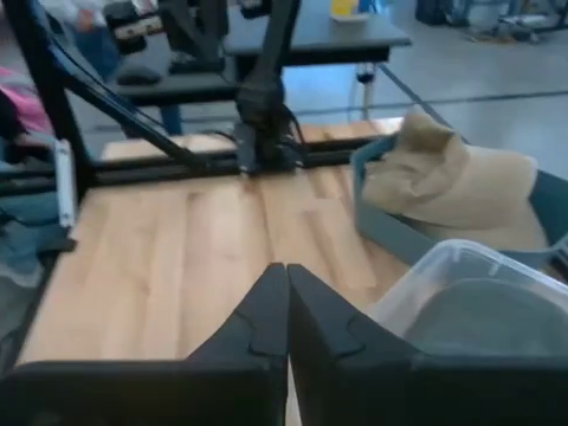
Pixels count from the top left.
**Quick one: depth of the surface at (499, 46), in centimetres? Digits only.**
393.0

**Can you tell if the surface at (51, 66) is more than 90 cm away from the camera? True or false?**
false

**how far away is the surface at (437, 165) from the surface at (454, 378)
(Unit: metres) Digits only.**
0.527

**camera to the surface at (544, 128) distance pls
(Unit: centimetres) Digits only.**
264.6

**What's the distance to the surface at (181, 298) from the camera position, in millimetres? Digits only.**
523

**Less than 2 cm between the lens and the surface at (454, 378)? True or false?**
false

